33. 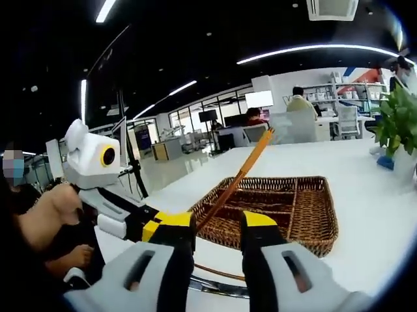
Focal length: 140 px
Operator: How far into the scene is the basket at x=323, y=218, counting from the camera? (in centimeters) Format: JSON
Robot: {"estimate_cm": 22.5}
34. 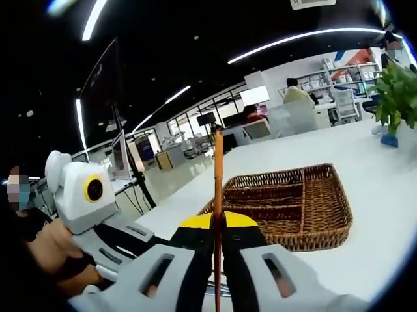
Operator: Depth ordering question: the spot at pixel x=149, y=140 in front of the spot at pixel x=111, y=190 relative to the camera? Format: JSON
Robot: {"estimate": false}
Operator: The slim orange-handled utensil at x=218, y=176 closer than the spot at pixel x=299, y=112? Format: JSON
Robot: {"estimate": true}
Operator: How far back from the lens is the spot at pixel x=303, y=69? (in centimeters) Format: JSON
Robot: {"estimate_cm": 346.3}
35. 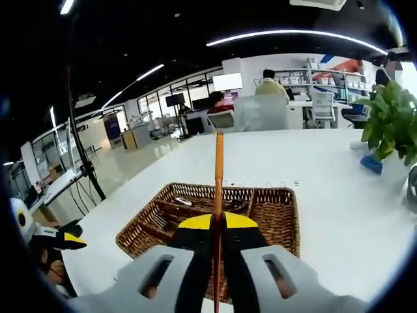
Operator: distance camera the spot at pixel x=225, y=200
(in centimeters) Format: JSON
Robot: {"estimate_cm": 34.6}
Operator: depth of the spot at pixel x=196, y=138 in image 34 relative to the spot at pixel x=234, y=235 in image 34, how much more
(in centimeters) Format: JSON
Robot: {"estimate_cm": 532.8}
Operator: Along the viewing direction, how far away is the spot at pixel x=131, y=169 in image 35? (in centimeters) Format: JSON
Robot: {"estimate_cm": 275.0}
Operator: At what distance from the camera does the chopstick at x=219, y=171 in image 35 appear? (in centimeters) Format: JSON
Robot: {"estimate_cm": 13.8}
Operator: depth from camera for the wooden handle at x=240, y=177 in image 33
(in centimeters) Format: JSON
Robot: {"estimate_cm": 14.9}
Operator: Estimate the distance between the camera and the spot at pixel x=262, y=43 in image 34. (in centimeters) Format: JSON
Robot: {"estimate_cm": 256.6}
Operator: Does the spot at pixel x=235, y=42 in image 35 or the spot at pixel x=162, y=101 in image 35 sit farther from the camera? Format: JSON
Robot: {"estimate": "spot at pixel x=162, y=101 in image 35"}
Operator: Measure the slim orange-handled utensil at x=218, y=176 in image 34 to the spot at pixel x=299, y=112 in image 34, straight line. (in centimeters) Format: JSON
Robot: {"estimate_cm": 116.8}
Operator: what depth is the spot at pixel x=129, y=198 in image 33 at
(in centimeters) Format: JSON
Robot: {"estimate_cm": 15.1}
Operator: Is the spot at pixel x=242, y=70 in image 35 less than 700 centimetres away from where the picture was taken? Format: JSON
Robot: {"estimate": true}
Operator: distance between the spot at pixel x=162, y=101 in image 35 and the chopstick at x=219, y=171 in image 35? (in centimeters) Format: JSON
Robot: {"estimate_cm": 583.6}
